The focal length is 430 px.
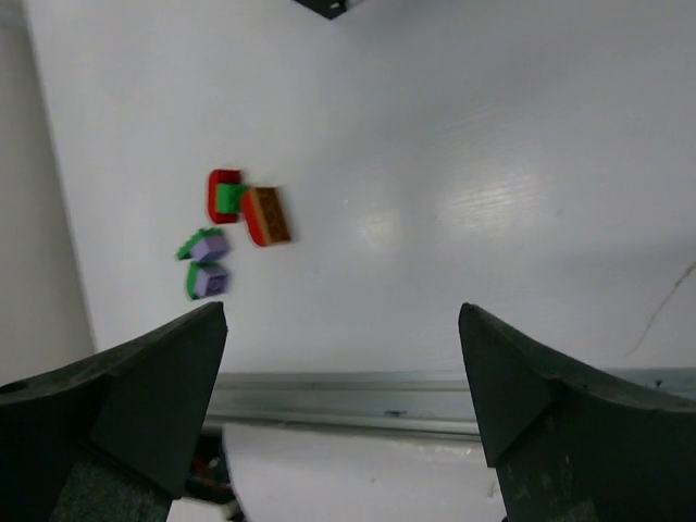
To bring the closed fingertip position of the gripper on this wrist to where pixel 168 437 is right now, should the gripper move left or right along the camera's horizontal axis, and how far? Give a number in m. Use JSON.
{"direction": "left", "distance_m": 0.041}

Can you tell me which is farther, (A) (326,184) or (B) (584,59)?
(A) (326,184)

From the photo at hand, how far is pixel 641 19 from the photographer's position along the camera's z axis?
0.887ft

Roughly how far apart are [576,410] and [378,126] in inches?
13.79

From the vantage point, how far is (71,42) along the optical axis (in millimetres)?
685

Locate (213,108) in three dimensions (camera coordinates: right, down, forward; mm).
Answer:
(-173, -180, 510)

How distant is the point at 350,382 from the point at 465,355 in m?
0.329

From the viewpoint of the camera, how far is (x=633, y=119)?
0.917 ft

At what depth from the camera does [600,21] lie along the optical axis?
0.283 metres

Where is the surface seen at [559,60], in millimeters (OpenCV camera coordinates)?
(143, -140, 299)

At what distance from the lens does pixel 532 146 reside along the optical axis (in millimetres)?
317

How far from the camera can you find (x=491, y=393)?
113 mm

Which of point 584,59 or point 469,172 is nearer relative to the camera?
point 584,59

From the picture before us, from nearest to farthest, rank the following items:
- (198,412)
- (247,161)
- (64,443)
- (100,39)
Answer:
(64,443) < (198,412) < (247,161) < (100,39)

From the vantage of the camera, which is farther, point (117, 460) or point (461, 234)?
point (461, 234)

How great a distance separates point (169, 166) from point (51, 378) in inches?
21.68

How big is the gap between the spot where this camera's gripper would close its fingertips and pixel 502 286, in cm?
23.0

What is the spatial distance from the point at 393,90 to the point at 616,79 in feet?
0.563

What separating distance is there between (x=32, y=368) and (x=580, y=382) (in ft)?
2.985

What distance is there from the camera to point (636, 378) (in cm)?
30.0

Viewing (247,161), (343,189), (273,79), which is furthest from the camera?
(247,161)

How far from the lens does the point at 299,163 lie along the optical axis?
0.445 m

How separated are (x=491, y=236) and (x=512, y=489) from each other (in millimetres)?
266

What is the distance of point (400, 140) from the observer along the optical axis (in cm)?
37.7

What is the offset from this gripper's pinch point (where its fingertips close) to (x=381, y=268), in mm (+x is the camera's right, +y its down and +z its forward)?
(28, -9, 257)

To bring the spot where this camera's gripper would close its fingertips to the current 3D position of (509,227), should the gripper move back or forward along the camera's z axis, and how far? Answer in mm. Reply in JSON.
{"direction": "forward", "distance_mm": 185}

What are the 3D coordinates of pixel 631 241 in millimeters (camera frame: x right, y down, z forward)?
(187, -11, 289)
